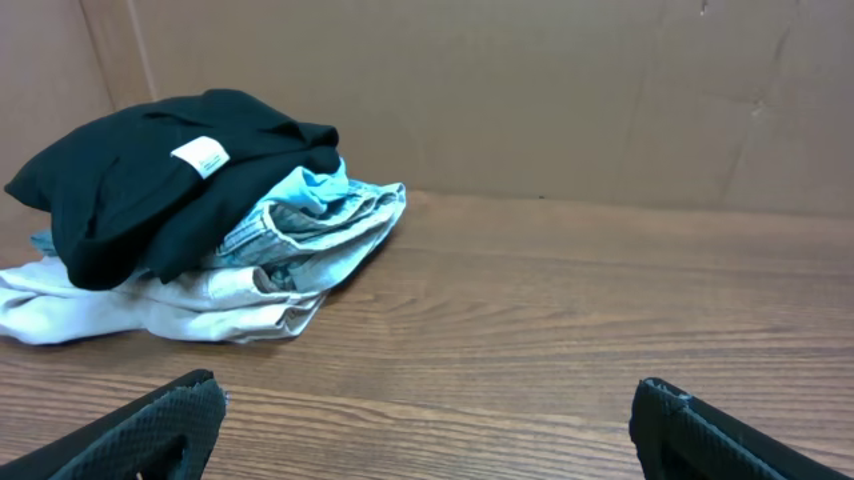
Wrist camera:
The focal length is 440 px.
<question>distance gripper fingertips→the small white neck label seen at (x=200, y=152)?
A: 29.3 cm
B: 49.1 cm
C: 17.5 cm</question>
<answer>A</answer>
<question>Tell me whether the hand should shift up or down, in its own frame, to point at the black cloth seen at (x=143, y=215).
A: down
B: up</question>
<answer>A</answer>
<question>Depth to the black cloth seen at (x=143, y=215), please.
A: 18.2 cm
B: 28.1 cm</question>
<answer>B</answer>
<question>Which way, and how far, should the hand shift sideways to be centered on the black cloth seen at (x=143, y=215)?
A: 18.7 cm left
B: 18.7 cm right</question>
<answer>A</answer>
